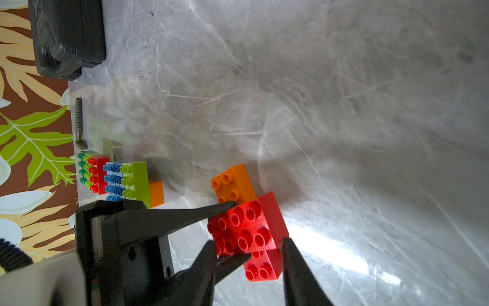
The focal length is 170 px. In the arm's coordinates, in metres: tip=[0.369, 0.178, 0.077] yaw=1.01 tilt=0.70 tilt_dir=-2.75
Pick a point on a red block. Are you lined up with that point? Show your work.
Red block: pixel (250, 228)
Spot straight below the gripper: (265, 230)
Error right in the picture ~ -0.012 m
Error up in the picture ~ -0.003 m
Picture right, in the arm's axes = (cos(yaw), sin(yaw)) = (cos(1.01), sin(1.01)) = (0.532, 0.847)
Picture up, in the arm's axes = (-sin(yaw), cos(yaw)) = (-0.847, 0.532)
Move = error right * picture right + error up * picture up = -0.012 * (0.532, 0.847) + (-0.003) * (-0.847, 0.532) = (-0.004, -0.012) m
Target = tip + move = (0.369, 0.178) + (-0.004, -0.012) = (0.365, 0.166) m
Distance to move = sqrt((-0.004)**2 + (-0.012)**2) = 0.013 m
Lined up (within 0.02 m)? 0.013 < 0.02, so yes
